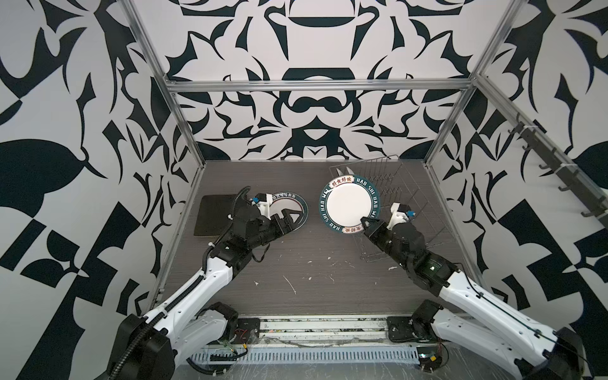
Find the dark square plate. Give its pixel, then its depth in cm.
(206, 204), 104.9 cm
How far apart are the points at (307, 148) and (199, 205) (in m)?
0.583
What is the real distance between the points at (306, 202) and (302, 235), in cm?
15.3
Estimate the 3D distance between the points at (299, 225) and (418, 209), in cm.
49.3
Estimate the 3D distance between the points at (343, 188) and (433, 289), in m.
0.389
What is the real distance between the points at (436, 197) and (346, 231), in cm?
60.7
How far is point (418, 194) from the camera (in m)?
0.983
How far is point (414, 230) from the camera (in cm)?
56.2
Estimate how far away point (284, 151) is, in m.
1.254
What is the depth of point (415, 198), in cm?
101.2
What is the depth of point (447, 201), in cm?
114.8
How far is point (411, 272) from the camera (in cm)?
56.6
